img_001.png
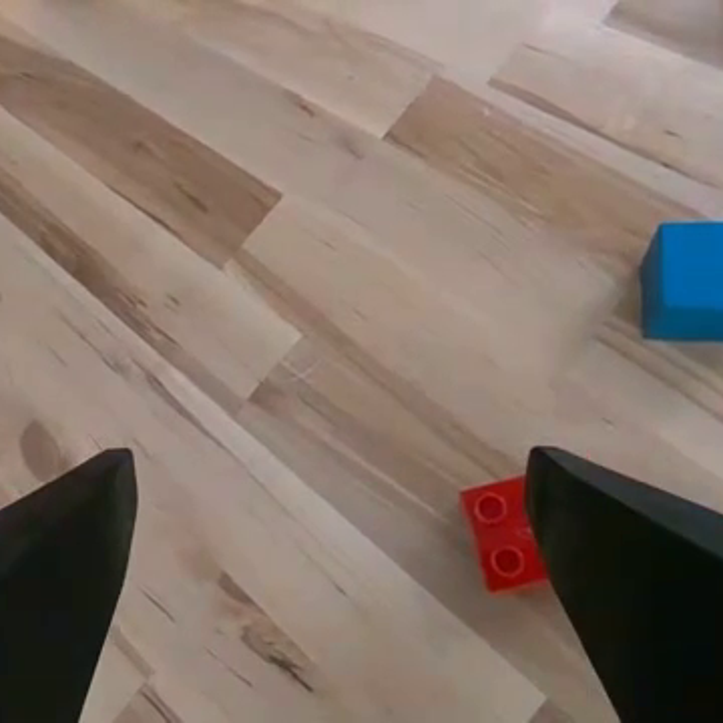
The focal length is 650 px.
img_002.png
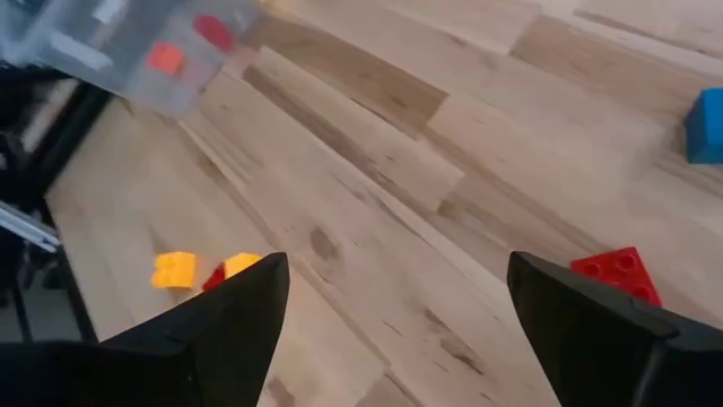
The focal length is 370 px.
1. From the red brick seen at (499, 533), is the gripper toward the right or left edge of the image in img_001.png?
Left.
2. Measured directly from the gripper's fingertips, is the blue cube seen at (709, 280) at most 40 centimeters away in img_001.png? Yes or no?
Yes.
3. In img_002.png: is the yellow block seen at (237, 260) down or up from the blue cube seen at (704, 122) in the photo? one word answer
Down.
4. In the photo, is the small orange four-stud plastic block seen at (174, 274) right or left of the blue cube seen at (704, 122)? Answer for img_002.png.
Left.
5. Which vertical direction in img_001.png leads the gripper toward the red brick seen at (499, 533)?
Down.
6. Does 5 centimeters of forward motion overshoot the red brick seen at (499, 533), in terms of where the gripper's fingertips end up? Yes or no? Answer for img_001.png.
No.
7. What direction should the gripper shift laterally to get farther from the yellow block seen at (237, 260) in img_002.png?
Right.
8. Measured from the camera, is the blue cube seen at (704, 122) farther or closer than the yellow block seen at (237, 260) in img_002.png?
Closer.
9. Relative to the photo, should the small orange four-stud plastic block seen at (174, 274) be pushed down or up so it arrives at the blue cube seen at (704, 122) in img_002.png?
Up.
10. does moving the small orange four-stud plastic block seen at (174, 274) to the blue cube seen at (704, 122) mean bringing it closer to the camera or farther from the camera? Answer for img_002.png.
Closer.
